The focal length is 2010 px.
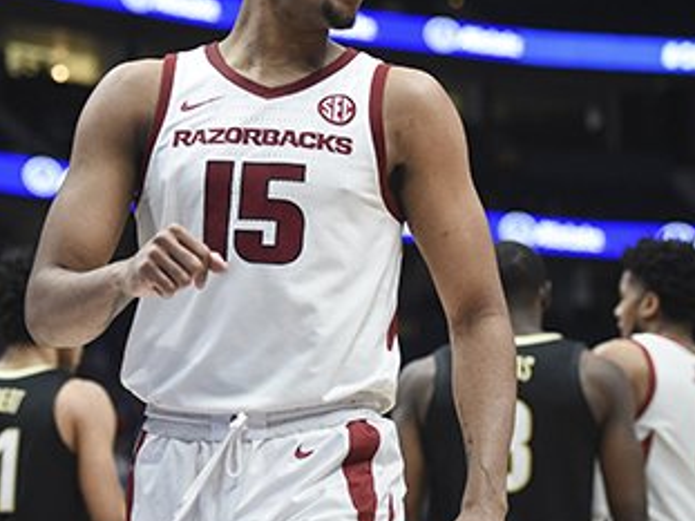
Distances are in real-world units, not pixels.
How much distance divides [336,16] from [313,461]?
0.89 meters

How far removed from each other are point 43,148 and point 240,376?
80.4ft

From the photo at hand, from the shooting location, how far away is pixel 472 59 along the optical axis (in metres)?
31.5

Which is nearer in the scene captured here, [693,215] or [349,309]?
[349,309]

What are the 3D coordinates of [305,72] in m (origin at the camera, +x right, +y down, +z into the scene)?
(-0.08, -0.37, 3.98)

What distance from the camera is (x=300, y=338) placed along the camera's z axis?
12.3ft

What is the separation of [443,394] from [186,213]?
258 centimetres

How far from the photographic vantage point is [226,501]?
3.67 m

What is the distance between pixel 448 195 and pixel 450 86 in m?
30.4

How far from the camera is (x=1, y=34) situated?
1236 inches

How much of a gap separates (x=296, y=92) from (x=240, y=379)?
58 centimetres

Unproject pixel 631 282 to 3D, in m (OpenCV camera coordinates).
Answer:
(0.97, 0.08, 6.91)

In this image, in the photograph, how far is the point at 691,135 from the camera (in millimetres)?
33380

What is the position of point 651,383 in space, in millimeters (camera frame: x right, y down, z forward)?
(999, 404, 6638)

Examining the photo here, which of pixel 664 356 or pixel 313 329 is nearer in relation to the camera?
pixel 313 329

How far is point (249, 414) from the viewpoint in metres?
3.73

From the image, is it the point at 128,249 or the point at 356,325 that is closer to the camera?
the point at 356,325

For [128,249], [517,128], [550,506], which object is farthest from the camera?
[517,128]

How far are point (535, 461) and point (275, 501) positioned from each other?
269 cm

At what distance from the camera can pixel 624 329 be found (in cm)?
704

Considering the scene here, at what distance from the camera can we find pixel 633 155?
32682 mm

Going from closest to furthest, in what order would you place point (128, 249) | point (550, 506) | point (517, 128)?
point (550, 506)
point (128, 249)
point (517, 128)

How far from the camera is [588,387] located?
20.6 ft
